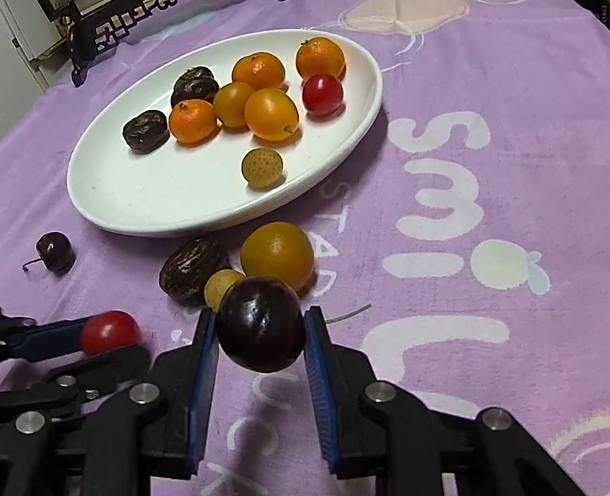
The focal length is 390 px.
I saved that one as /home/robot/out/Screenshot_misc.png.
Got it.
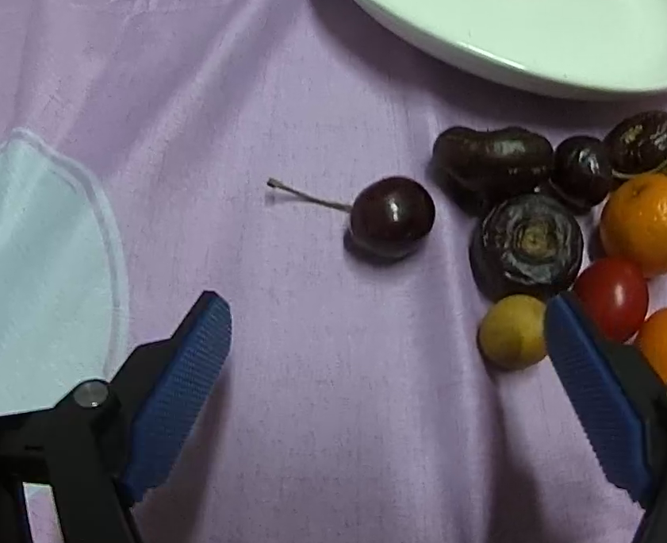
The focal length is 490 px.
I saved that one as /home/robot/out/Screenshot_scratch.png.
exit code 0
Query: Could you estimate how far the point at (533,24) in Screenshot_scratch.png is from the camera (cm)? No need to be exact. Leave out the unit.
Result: 23
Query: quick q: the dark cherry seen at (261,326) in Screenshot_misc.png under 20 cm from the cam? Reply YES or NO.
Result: YES
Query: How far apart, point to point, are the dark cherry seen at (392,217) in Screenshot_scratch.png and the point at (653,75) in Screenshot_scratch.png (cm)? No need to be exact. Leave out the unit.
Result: 18
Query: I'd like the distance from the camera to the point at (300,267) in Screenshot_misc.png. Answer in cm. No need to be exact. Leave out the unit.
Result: 18
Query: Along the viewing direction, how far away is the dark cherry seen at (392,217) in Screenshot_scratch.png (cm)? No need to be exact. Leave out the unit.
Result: 16
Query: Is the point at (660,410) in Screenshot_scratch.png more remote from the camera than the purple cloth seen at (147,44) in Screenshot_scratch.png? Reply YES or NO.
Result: NO
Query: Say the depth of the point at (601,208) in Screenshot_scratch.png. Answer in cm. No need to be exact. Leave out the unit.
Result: 18
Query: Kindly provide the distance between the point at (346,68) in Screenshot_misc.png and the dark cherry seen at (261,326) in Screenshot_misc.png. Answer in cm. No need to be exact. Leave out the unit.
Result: 25
